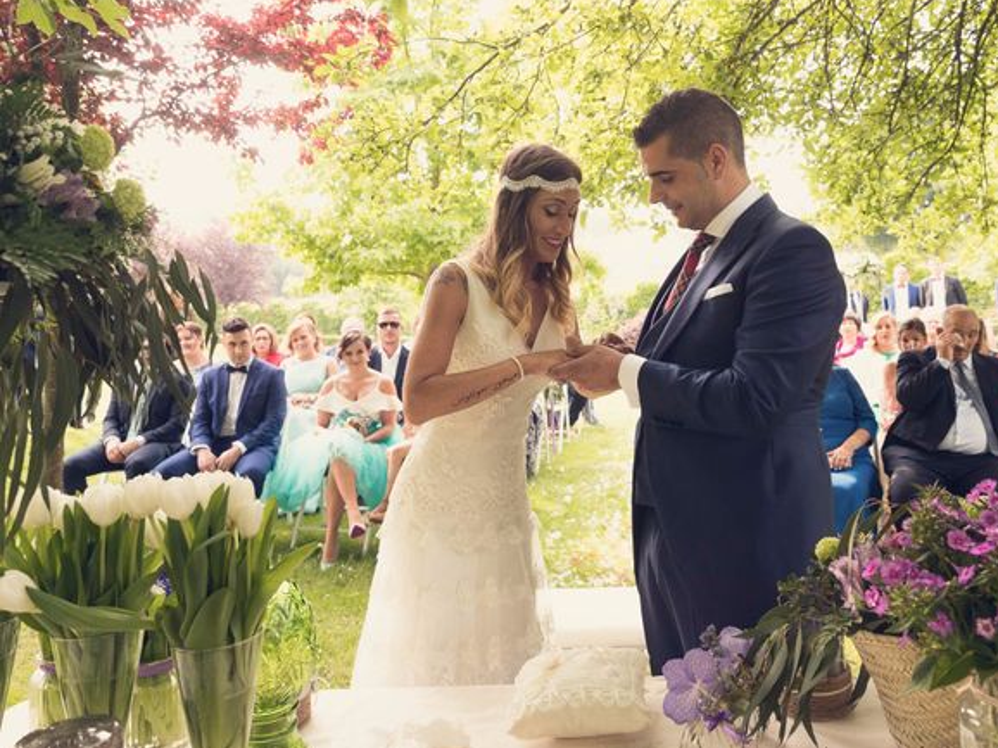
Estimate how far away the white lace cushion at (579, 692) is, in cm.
124.1
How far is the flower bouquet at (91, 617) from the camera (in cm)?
107.0
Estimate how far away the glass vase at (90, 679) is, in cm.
103.7
